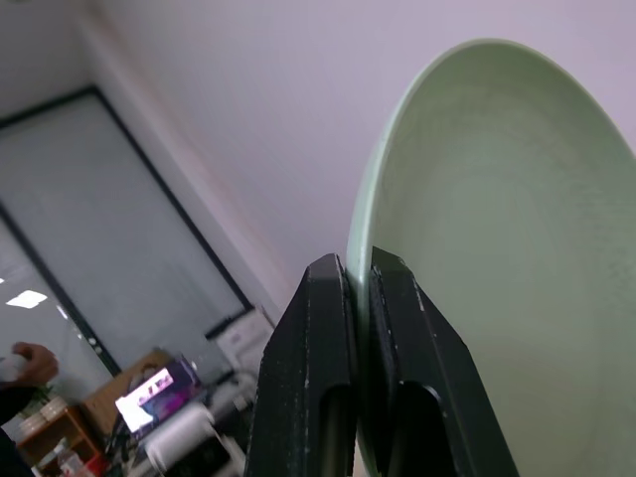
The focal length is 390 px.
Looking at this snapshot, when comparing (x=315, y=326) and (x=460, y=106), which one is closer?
(x=315, y=326)

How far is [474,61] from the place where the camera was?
4.86 inches

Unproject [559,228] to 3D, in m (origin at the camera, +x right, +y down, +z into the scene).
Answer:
(0.108, -0.005, 0.171)

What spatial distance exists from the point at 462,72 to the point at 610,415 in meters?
0.14

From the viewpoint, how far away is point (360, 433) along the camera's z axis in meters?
0.07

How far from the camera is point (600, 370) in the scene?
0.16 metres

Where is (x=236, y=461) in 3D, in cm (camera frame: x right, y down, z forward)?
(-5.4, 15.5, 27.1)

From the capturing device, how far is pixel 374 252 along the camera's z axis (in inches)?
3.25

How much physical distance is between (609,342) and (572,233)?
49 mm

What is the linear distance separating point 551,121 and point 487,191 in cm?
4.7

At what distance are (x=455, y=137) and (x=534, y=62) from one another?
41mm

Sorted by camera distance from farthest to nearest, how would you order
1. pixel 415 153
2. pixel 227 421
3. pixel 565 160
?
pixel 227 421
pixel 565 160
pixel 415 153

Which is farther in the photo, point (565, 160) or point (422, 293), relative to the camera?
point (565, 160)

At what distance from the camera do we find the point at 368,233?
0.08 meters

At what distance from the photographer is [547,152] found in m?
0.17

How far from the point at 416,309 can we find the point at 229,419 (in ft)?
0.81

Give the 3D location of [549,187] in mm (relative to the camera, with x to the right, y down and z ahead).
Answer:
(102, -23, 169)

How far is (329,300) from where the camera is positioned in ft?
0.23

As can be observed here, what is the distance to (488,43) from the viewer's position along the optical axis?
0.399ft

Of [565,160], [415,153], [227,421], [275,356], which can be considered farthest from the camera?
[227,421]

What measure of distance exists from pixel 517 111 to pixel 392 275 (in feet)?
0.37

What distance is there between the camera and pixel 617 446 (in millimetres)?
145

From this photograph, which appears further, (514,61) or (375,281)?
(514,61)
